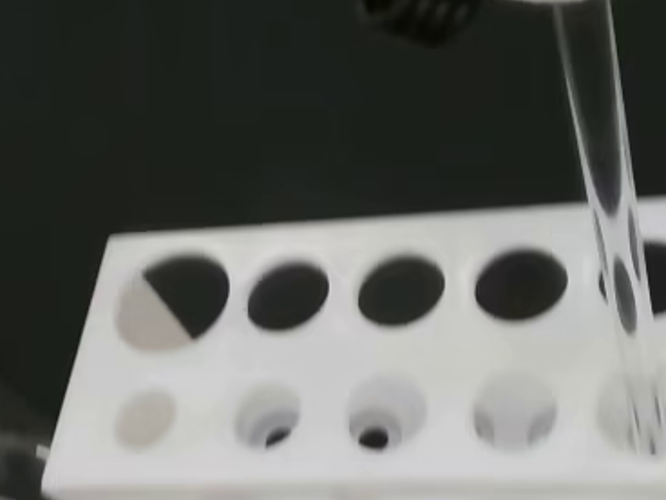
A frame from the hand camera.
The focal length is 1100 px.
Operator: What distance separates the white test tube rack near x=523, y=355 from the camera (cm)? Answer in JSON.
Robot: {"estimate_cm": 24.0}
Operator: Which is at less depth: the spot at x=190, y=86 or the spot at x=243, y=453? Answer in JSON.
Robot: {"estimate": "spot at x=243, y=453"}
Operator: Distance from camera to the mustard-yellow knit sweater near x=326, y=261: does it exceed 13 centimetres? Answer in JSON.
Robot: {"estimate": null}
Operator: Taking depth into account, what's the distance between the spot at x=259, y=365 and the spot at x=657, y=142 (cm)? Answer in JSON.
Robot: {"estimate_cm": 18.2}
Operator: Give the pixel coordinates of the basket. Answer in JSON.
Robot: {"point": null}
